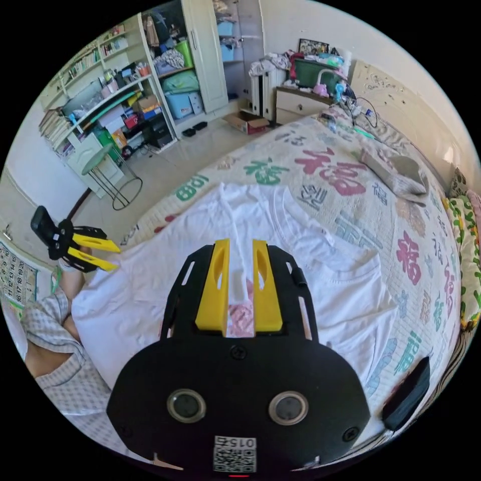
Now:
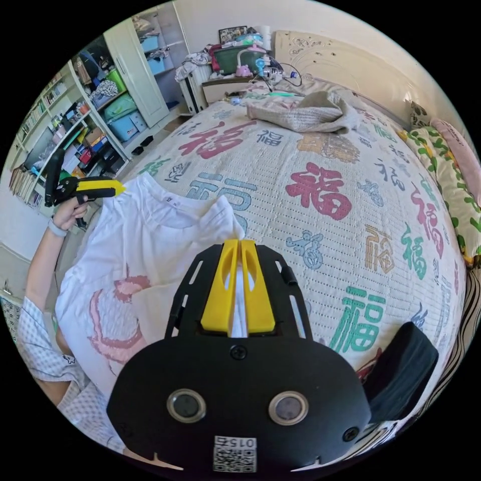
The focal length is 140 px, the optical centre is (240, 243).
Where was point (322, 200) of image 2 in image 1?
[410, 268]
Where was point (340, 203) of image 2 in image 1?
[416, 272]
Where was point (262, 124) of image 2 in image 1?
[370, 172]
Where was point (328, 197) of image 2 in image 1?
[412, 265]
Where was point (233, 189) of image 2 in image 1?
[368, 241]
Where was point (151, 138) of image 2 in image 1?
[205, 124]
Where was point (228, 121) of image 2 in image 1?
[336, 151]
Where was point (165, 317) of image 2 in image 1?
hidden
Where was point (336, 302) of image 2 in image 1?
[404, 339]
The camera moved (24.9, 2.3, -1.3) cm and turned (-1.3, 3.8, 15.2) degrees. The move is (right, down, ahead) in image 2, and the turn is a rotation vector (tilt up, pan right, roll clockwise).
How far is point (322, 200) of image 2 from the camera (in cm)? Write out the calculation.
Match in image 1: (410, 268)
Lens distortion: too large to triangulate
Depth by eye ≈ 21.3 cm
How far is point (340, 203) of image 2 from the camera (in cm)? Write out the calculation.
Match in image 1: (416, 272)
Lens distortion: too large to triangulate
Depth by eye ≈ 20.7 cm
